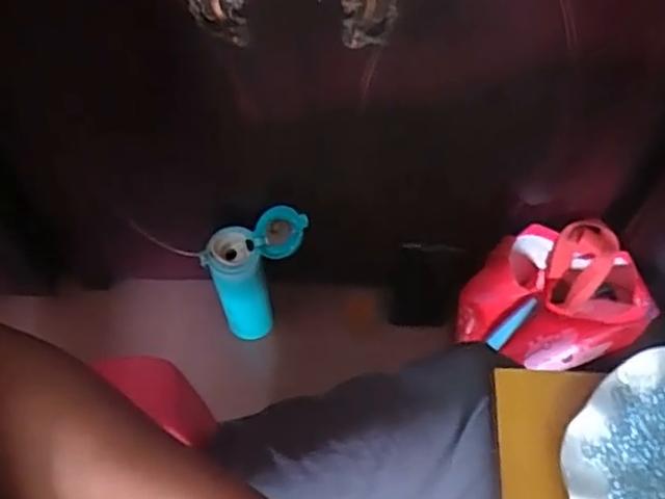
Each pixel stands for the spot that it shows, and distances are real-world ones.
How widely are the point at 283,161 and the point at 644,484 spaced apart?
1.638ft

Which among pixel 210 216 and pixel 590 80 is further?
pixel 210 216

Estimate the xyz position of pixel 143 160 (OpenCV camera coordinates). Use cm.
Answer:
(-21.2, -10.0, 77.9)

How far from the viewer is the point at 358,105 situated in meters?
0.649

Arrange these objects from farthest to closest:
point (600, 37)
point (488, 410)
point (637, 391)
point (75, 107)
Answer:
point (75, 107) → point (600, 37) → point (488, 410) → point (637, 391)

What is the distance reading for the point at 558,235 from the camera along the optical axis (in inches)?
30.55

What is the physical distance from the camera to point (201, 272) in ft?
3.145

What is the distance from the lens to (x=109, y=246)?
881 millimetres

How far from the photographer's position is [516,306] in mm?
904

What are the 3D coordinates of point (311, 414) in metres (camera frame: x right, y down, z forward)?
(-0.014, 0.108, 0.456)

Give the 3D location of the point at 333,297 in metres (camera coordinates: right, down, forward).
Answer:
(0.001, 0.068, 0.976)

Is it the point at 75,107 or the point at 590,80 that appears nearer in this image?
the point at 590,80

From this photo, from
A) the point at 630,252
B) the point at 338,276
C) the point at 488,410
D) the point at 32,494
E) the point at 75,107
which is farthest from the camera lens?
the point at 338,276

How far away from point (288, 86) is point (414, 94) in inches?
4.67

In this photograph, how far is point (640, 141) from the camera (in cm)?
65.9

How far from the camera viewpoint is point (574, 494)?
362 mm

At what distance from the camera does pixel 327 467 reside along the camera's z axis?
1.425ft

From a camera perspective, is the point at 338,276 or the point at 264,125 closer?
the point at 264,125

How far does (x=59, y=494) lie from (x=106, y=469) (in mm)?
30

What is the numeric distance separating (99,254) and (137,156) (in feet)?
0.600

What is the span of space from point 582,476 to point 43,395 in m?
0.282

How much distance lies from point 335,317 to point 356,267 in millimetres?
84

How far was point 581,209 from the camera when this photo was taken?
2.467 ft
